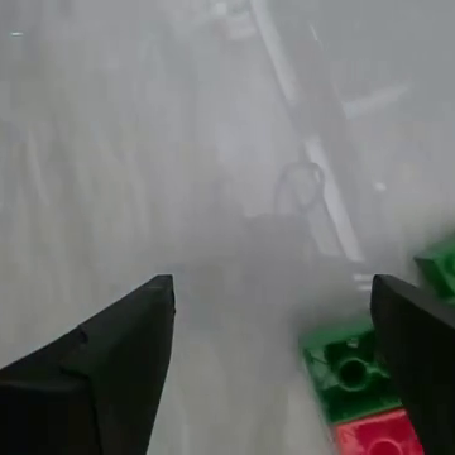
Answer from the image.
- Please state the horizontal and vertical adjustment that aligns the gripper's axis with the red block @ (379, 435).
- 4.7cm right; 7.4cm down
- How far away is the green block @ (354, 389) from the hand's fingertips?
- 7.5cm
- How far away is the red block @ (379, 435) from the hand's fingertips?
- 9.1cm
